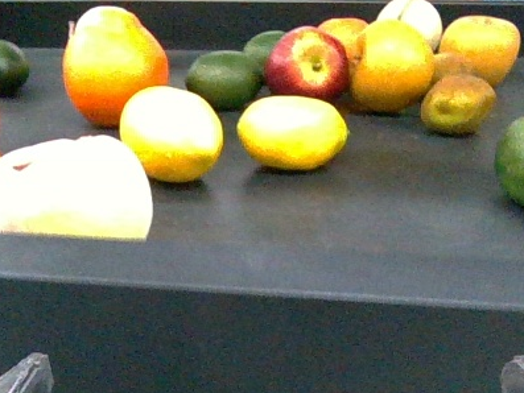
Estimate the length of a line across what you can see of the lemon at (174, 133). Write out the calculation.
Actual size ≈ 7.5 cm
Endpoints: (141, 90), (204, 173)
Size in pixels = √((204 − 141)² + (173 − 90)²) = 104 px
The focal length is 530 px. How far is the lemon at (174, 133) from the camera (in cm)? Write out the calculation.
Distance = focal length × actual size ÷ size in pixels = 530 × 7.5 ÷ 104 = 38.2 cm
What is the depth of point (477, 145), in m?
0.447
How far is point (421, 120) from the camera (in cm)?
49.2
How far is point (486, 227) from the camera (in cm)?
31.9
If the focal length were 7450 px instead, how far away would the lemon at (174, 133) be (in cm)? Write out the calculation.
Distance = focal length × actual size ÷ size in pixels = 7450 × 7.5 ÷ 104 = 537.3 cm
